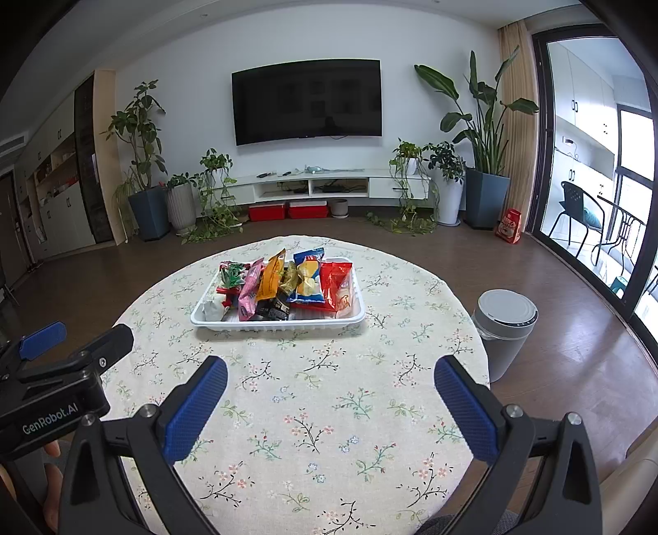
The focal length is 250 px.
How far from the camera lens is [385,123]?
1922 mm

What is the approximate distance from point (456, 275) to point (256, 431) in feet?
4.873

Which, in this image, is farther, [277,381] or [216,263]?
[216,263]

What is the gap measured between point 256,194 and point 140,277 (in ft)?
4.000

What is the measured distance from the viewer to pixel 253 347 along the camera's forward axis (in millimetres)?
345

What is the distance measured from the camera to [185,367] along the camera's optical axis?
313mm

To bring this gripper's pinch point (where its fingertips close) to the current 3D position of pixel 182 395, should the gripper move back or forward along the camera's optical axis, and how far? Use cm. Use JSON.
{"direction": "back", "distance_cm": 6.2}

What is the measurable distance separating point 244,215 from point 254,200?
0.748 feet

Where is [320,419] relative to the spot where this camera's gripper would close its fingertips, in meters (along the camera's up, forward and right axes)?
(-0.113, 0.125, -0.012)

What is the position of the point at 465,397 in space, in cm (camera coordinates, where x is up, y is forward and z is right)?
(-3.8, 7.0, 4.6)

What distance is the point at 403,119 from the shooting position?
1.880m

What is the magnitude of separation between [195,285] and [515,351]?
93.7cm

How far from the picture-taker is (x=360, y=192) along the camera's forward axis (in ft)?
6.812

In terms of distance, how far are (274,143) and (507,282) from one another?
2222 mm

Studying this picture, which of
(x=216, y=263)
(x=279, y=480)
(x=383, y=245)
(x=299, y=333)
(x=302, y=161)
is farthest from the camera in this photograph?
(x=302, y=161)

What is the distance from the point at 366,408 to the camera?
0.264 metres

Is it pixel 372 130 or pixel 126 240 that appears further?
pixel 126 240

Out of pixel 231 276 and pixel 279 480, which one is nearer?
pixel 279 480

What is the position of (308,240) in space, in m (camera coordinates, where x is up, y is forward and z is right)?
(0.120, 0.654, -0.057)

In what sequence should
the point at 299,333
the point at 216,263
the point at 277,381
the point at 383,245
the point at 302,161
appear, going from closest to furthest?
the point at 277,381 → the point at 299,333 → the point at 216,263 → the point at 383,245 → the point at 302,161

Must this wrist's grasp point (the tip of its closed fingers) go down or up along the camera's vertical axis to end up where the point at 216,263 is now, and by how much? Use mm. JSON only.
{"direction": "up", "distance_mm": 92}

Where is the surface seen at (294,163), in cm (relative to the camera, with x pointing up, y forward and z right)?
(115.0, 215.2, -33.6)

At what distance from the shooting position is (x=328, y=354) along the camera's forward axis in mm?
339

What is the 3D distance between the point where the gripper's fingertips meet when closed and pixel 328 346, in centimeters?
22.8

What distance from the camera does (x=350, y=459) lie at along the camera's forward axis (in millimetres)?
211

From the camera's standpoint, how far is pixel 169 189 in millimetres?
1858

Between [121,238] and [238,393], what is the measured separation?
3.140 metres
